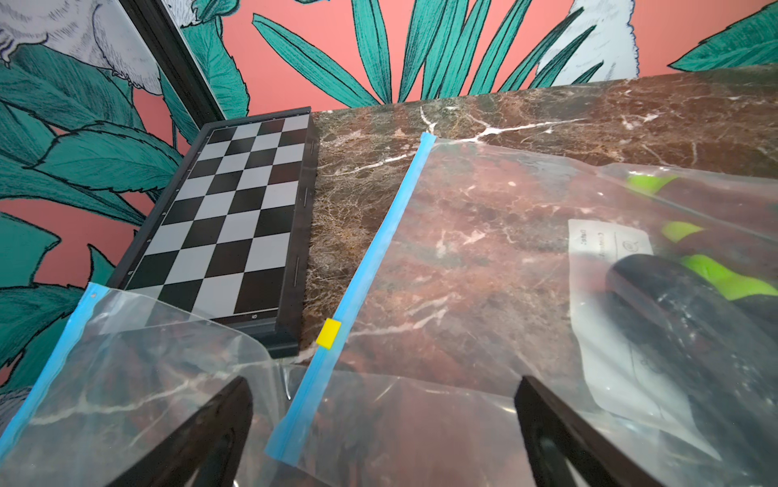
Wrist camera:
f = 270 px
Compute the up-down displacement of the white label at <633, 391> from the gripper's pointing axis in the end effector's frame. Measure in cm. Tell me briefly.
Target offset 4.6 centimetres down.
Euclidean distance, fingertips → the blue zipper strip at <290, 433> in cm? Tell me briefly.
About 9.2 centimetres straight-line.
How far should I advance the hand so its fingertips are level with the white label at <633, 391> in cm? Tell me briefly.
3.2 centimetres from the fingertips.
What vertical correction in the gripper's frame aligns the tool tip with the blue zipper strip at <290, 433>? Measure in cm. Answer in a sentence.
The gripper should go 7.2 centimetres down.
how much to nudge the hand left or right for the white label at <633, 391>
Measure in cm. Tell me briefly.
13.4 centimetres to the right, approximately.
